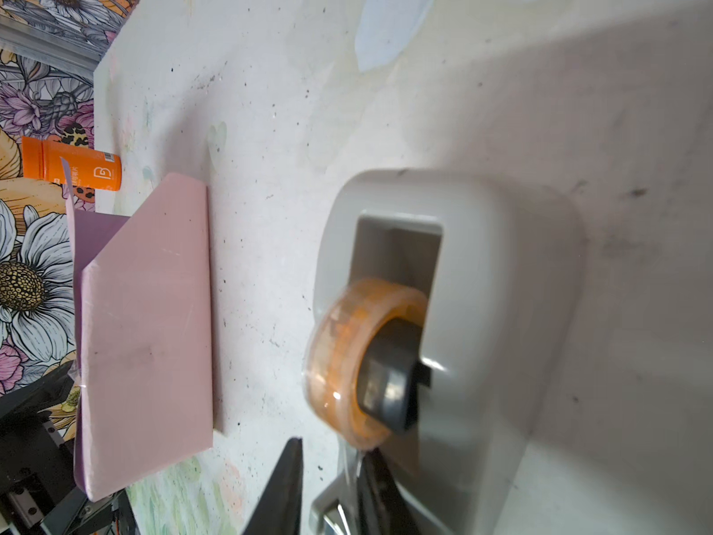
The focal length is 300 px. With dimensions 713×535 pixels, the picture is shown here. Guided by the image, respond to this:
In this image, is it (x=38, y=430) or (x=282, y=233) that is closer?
(x=282, y=233)

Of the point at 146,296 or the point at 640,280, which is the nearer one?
the point at 640,280

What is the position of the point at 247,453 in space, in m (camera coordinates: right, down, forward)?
(-0.080, 0.127, 0.206)

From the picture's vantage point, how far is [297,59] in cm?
16.7

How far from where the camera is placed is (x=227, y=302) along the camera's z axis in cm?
22.2

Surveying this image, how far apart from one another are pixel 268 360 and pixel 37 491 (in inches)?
10.12

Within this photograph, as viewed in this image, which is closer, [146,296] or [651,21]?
[651,21]

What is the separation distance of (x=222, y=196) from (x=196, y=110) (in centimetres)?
8.8

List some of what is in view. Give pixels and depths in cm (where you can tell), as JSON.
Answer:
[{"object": "grey tape dispenser", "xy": [487, 277], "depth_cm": 5.7}, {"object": "orange roll", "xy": [354, 361], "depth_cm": 6.8}, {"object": "clear tape strip", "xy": [349, 462]}]

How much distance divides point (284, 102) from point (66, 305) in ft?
2.626

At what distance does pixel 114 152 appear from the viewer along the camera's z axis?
1.534 ft

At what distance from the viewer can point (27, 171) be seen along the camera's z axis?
1.213 feet

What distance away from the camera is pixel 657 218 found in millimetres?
79

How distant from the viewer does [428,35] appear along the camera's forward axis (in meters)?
0.118

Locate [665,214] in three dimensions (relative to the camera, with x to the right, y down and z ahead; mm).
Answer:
(72, -11, 78)

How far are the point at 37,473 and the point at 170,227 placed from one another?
0.244 m

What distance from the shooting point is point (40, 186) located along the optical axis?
0.580 metres

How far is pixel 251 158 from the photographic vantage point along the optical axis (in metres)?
0.198
